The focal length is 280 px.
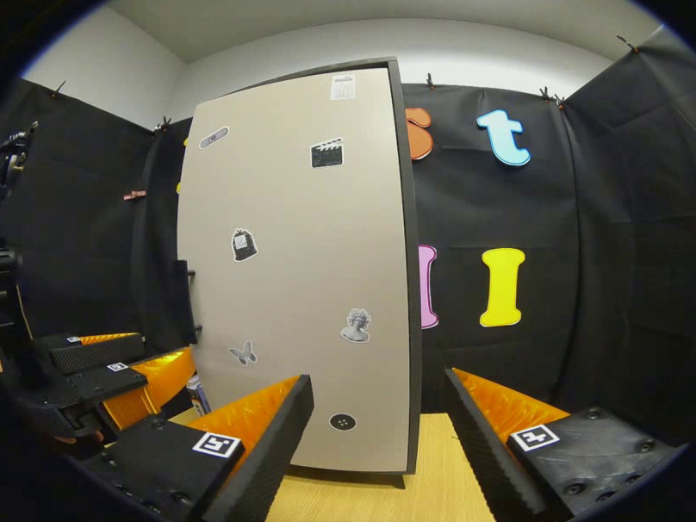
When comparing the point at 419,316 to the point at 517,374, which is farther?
the point at 517,374

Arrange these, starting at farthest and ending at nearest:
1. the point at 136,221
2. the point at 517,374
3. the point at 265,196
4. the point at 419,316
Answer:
1. the point at 136,221
2. the point at 517,374
3. the point at 265,196
4. the point at 419,316

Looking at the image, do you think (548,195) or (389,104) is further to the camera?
(548,195)

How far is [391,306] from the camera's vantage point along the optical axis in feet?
0.926

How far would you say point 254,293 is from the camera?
31.8 centimetres

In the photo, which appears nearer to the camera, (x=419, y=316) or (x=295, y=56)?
(x=419, y=316)

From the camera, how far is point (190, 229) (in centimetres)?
33.7

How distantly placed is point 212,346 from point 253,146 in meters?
0.307

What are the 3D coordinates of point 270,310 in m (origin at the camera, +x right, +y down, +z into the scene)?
(-0.091, 0.066, 0.314)

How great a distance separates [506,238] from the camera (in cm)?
68.9

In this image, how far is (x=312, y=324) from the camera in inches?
11.96

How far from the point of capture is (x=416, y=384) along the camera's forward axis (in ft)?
0.910

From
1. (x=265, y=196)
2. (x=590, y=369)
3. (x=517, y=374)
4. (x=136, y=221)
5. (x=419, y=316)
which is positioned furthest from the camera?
(x=136, y=221)

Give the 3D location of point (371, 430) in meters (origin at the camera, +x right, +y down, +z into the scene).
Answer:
(0.025, 0.244, 0.290)

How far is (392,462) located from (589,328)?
2.296 feet

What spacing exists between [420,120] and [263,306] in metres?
0.749

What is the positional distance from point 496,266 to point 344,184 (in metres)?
0.595

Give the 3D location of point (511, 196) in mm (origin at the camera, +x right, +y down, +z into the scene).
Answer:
(470, -209, 681)

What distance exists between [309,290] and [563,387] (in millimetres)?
912

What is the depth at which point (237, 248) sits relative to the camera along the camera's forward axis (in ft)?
1.058

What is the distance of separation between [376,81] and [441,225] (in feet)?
1.706

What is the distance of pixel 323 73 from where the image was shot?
0.314 metres

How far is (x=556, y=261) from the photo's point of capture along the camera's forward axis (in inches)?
25.56
